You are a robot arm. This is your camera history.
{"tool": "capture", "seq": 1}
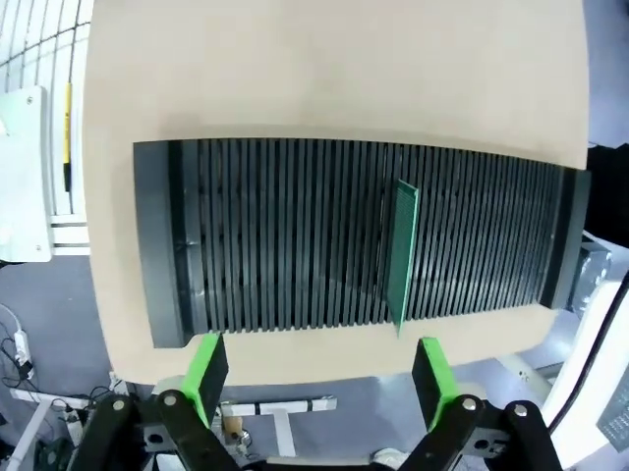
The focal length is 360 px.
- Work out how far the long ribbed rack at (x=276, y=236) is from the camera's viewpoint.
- 30.6 centimeters
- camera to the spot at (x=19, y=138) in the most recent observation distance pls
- 33.5 centimeters
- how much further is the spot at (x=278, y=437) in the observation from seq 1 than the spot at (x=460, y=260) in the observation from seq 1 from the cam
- 93.5 centimeters
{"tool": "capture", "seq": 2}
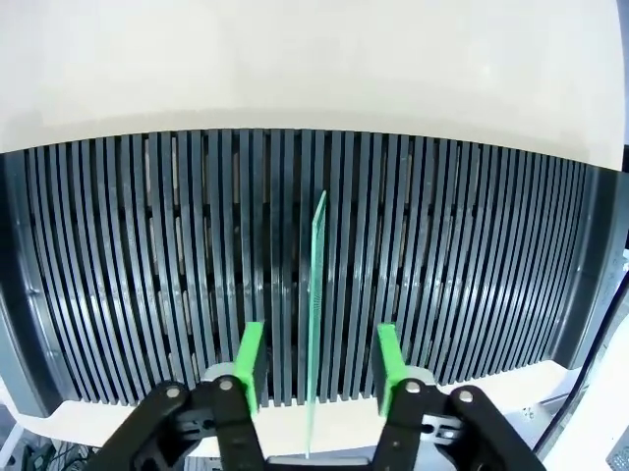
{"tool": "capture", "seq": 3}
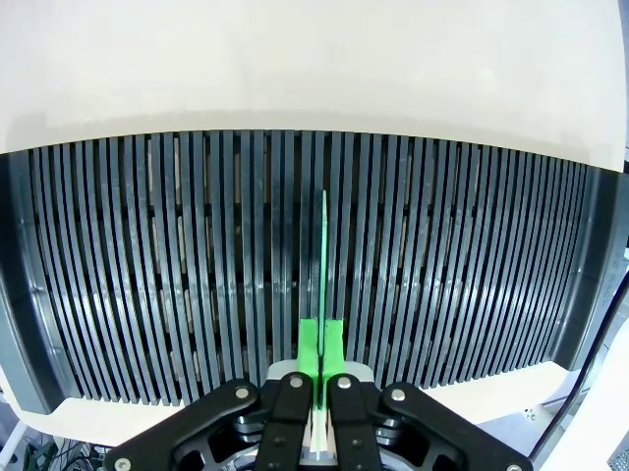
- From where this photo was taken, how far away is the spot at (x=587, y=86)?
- 21.4 centimeters
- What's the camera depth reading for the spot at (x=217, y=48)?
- 17.5 centimeters
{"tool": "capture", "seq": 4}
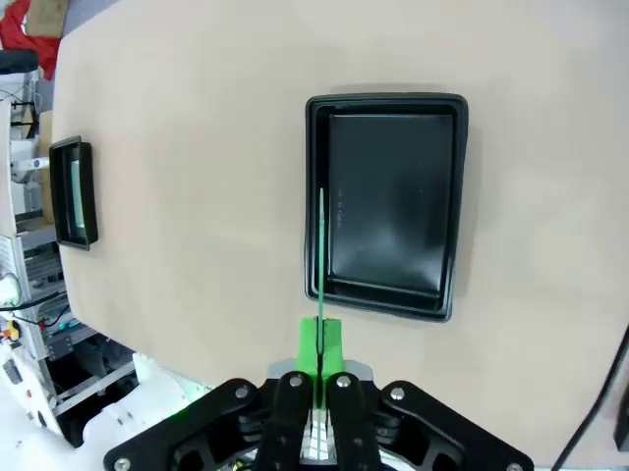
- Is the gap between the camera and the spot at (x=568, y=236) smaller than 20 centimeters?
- No
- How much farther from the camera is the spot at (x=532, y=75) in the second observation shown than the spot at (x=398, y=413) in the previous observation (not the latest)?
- 11.6 centimeters
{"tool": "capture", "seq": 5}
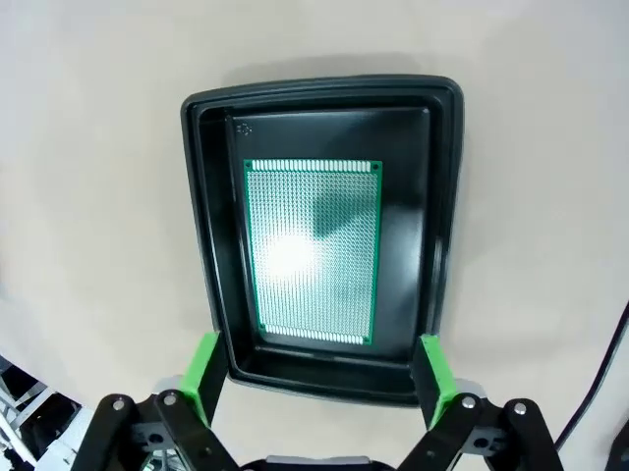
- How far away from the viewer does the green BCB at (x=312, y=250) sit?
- 21.3 centimeters
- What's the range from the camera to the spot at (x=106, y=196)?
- 23.9 centimeters
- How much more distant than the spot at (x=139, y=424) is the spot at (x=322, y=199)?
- 11.4 centimeters
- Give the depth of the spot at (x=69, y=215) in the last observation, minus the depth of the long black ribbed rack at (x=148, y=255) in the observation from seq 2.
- 7.9 centimeters
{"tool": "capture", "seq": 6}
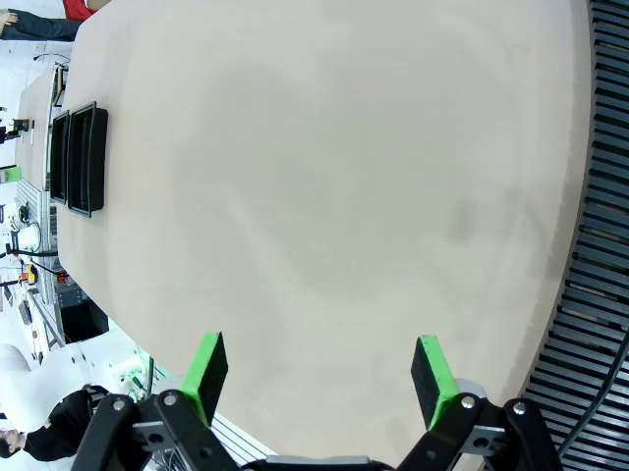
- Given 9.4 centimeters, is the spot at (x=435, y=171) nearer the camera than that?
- No
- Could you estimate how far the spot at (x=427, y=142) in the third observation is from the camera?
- 18.9 centimeters
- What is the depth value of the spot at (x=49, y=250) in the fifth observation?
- 28.3 centimeters
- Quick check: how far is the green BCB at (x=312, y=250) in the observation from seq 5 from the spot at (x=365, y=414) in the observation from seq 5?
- 14.4 centimeters
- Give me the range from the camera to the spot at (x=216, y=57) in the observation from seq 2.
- 17.5 centimeters
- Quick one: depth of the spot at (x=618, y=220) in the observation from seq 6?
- 14.1 centimeters
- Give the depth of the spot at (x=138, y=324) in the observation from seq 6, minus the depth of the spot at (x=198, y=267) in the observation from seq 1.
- 19.0 centimeters
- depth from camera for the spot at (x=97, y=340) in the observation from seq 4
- 186.0 centimeters
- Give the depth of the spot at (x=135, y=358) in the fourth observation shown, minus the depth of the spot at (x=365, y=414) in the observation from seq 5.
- 51.1 centimeters
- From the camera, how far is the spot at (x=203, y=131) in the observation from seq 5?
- 17.4 centimeters
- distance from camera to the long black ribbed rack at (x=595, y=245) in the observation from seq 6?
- 15.2 centimeters
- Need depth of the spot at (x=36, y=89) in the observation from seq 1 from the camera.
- 32.9 centimeters
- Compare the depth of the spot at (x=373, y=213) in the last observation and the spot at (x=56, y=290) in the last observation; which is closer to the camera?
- The spot at (x=373, y=213) in the last observation
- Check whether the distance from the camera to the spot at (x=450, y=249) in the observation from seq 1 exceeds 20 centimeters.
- Yes
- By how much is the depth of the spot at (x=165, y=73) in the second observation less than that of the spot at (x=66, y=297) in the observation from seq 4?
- 147.0 centimeters
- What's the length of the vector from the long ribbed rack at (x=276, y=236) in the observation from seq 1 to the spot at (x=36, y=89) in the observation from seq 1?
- 39.3 centimeters
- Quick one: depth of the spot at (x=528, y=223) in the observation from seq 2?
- 21.5 centimeters
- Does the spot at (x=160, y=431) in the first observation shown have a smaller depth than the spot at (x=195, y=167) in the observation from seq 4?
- Yes
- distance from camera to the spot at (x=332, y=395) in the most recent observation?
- 29.4 centimeters
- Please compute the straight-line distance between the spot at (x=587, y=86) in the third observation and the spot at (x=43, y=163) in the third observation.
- 40.2 centimeters
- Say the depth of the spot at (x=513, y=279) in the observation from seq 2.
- 23.0 centimeters
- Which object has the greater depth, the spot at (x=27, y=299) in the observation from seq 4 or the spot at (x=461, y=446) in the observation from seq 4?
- The spot at (x=27, y=299) in the observation from seq 4
